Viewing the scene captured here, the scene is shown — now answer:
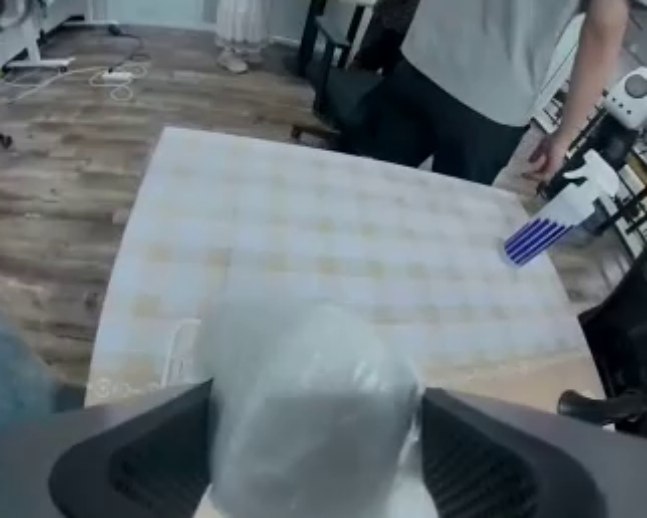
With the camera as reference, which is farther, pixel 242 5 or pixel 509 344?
pixel 242 5

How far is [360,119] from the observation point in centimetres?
123.7

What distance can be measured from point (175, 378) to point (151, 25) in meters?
3.45

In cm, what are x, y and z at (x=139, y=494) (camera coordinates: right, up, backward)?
(-3.9, -5.1, -5.0)

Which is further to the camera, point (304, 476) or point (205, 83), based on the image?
point (205, 83)

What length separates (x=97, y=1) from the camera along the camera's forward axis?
1.91 metres

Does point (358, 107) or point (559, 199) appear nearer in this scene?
point (559, 199)

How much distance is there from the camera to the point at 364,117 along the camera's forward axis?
1.23 meters

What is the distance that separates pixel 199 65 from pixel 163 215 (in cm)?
233.9

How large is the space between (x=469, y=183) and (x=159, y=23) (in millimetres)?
3278

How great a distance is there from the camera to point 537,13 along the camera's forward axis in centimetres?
43.3

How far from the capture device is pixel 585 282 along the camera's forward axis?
1885 millimetres

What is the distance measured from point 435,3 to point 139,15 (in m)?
3.10

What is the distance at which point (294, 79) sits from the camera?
7.426ft

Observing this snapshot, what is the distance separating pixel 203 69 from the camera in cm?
201.3

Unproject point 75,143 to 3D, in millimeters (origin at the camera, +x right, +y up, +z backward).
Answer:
(-1341, 611, -1305)

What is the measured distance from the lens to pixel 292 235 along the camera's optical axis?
422 millimetres

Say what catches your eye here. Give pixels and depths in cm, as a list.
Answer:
- plastic-wrapped tissue pack [308, 412]: 7.8 cm
